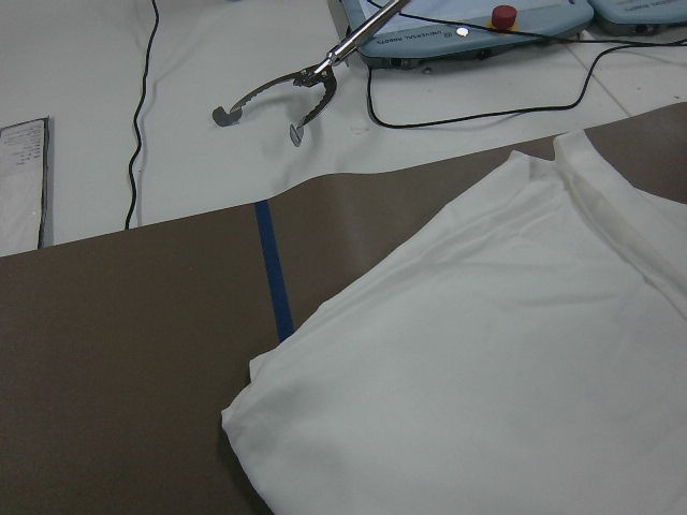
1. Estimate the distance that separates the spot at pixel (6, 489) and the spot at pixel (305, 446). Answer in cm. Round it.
16
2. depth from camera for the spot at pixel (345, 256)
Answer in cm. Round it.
33
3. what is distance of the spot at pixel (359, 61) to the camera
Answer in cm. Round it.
64
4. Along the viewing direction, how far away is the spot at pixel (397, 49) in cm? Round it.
60
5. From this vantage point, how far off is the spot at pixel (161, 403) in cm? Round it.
28
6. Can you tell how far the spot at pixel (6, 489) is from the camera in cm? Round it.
26
